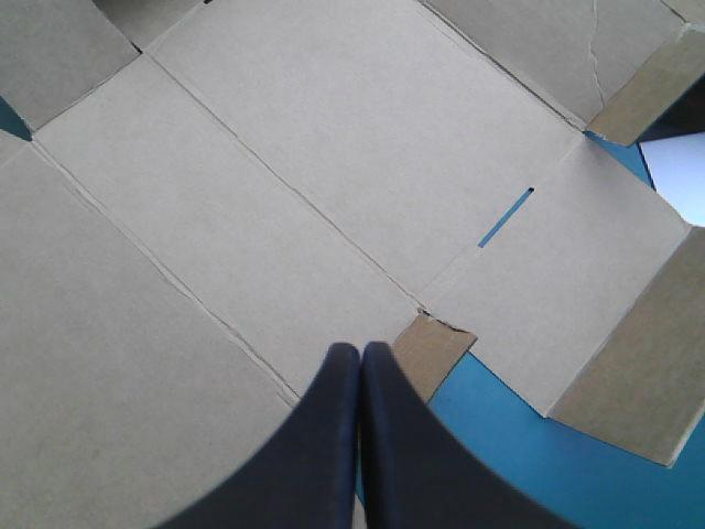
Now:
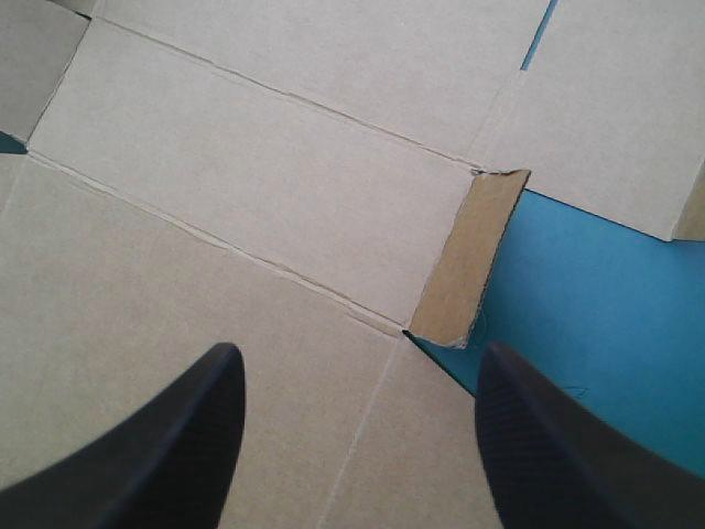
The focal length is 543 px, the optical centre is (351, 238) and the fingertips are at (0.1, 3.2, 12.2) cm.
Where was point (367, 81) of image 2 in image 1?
[360, 205]
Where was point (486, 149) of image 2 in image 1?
[434, 295]
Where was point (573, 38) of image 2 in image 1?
[522, 238]
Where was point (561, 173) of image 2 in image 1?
[483, 336]
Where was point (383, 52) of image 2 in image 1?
[381, 189]
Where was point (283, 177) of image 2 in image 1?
[263, 255]
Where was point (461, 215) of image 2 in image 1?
[400, 342]
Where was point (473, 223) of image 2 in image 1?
[414, 355]
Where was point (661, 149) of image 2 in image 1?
[558, 345]
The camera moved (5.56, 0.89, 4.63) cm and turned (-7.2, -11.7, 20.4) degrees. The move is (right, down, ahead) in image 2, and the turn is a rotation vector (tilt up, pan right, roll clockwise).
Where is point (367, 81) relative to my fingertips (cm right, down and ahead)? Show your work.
Same point in image 1: (360, 205)
Lens distortion: small
With the camera's turn undone = (360, 205) rotated by (7.2, 11.7, -20.4) degrees = (447, 114)
Disparity in x = 447 - 367 = 80 px
Pixels from centre = 447 - 351 = 96 px
Depth = (focal length * move right - pixels from centre * move ahead) / disparity = (543 * 5.56 - 96 * 4.63) / 80 = (3019.08 - 444.48) / 80 = 2574.6 / 80 = 32.2 cm
Right of the camera = (x - centre x) * depth / focal length = (367 - 351) * 32.2 / 543 = 0.9 cm
Down from the camera = (y - centre y) * depth / focal length = (81 - 238) * 32.2 / 543 = -9.3 cm
From the fingertips = (right, down, depth) - fingertips = (0.9, -9.3, 32.2) - (0.1, 3.2, 12.2) = (0.8, -12.5, 20.0) cm
Between the fingers? no
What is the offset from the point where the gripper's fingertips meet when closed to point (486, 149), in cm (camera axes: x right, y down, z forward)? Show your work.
Same point in image 1: (434, 295)
Lens distortion: small
With the camera's turn undone = (434, 295) rotated by (7.2, 11.7, -20.4) degrees = (554, 174)
Disparity in x = 554 - 486 = 68 px
Pixels from centre = 554 - 351 = 203 px
Depth = (focal length * move right - pixels from centre * move ahead) / disparity = (543 * 5.56 - 203 * 4.63) / 68 = (3019.08 - 939.89) / 68 = 2079.19 / 68 = 30.6 cm
Right of the camera = (x - centre x) * depth / focal length = (486 - 351) * 30.6 / 543 = 7.6 cm
Down from the camera = (y - centre y) * depth / focal length = (149 - 238) * 30.6 / 543 = -5.0 cm
From the fingertips = (right, down, depth) - fingertips = (7.6, -5.0, 30.6) - (0.1, 3.2, 12.2) = (7.5, -8.2, 18.4) cm
Between the fingers? no
